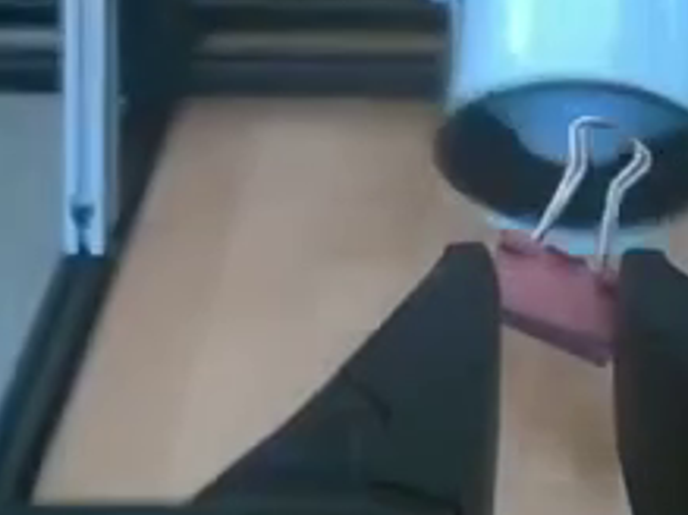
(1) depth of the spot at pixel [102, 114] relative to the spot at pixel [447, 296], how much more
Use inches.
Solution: 16 in
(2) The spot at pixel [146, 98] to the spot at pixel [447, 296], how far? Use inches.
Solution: 19 in
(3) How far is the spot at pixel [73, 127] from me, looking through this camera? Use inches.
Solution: 19 in
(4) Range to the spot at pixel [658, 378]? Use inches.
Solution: 3 in
